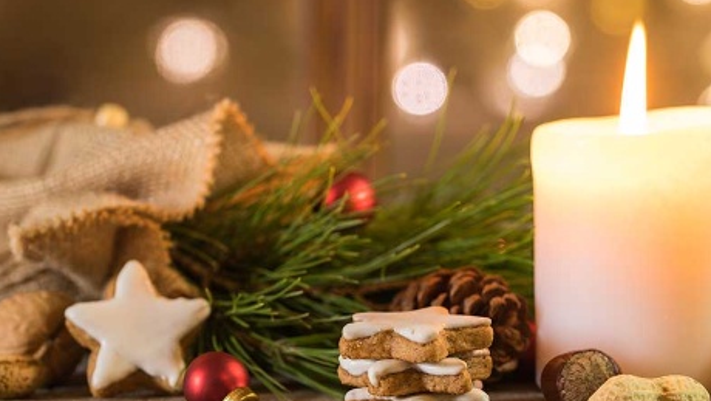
distance camera the lit candle at pixel (646, 233)
Answer:
The distance between the lens and the lit candle at pixel (646, 233) is 21.8 inches.
What depth would a depth sensor at the camera report for the glazed cookie at pixel (413, 335)?
Answer:
The image puts the glazed cookie at pixel (413, 335) at a depth of 20.3 inches.
How far does the camera sit from the white icing star cookie at pixel (410, 324)?
Answer:
The image puts the white icing star cookie at pixel (410, 324) at a depth of 20.6 inches.
Estimate, in the real 3D scene, the distance from the lit candle at pixel (646, 233) to the pine cone at pixel (475, 304).
Answer:
As the crow flies, the lit candle at pixel (646, 233) to the pine cone at pixel (475, 304) is 2.6 inches.
Next, the distance between the fir sprig at pixel (345, 254) and the glazed cookie at pixel (413, 335).
Answer:
The actual distance between the fir sprig at pixel (345, 254) and the glazed cookie at pixel (413, 335) is close to 4.1 inches.
Tell me if the fir sprig is beyond 40 inches from the camera. (Y/N)
Answer:
N
